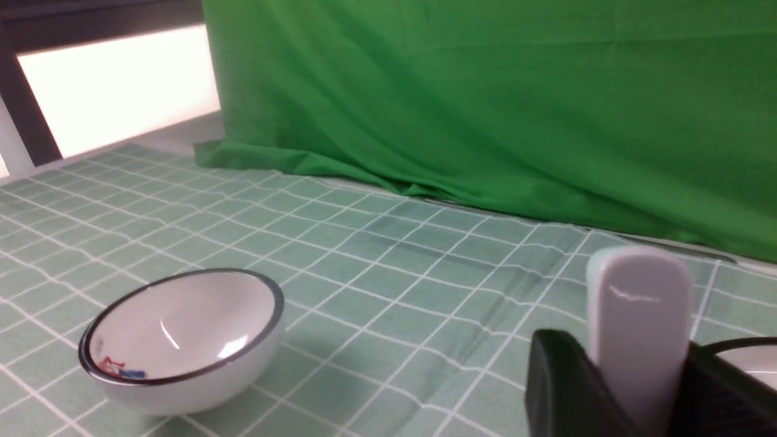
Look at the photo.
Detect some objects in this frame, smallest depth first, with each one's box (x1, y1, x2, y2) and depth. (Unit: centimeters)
white bowl: [78, 269, 284, 416]; 34.8 cm
green cloth curtain: [196, 0, 777, 261]; 43.4 cm

